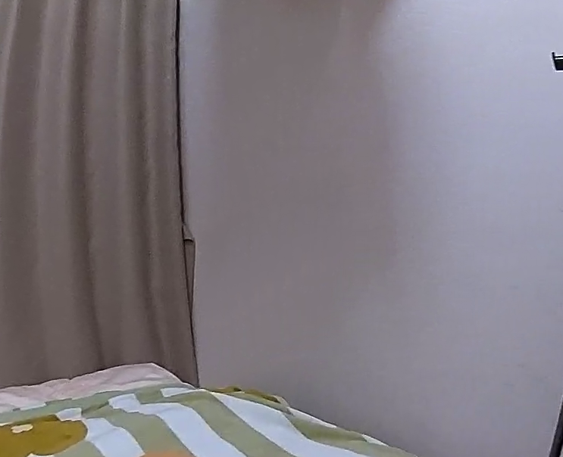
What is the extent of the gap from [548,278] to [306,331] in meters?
0.576

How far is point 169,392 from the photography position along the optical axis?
40.66 inches

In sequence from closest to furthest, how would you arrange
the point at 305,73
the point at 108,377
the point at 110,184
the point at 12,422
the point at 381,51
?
the point at 12,422 < the point at 381,51 < the point at 305,73 < the point at 108,377 < the point at 110,184

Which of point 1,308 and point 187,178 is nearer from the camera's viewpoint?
point 1,308

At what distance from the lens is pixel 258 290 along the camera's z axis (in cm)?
118.7

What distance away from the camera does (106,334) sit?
4.325ft

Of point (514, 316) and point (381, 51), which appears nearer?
point (514, 316)

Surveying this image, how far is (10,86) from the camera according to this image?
1.127 m

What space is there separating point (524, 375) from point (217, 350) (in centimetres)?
88.9

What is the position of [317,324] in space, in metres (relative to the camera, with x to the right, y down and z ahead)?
(0.082, 0.217, 1.044)

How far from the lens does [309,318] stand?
106.2 centimetres

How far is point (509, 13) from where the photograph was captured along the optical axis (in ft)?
2.331

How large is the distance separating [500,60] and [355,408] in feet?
2.528

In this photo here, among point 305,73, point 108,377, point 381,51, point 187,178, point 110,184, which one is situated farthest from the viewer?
point 187,178

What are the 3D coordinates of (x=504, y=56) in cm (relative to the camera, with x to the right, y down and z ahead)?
(39.0, -32.8, 72.6)

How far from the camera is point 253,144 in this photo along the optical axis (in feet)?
3.947

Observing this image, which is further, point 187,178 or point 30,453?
point 187,178

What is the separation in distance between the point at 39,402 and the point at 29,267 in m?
0.397

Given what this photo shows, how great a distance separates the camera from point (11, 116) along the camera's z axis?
1137mm

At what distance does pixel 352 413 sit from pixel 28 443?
2.225ft

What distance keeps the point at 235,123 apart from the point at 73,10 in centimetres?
64.8

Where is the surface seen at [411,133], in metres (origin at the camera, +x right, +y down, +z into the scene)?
(0.249, -0.193, 0.872)

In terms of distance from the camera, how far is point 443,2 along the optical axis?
806 mm
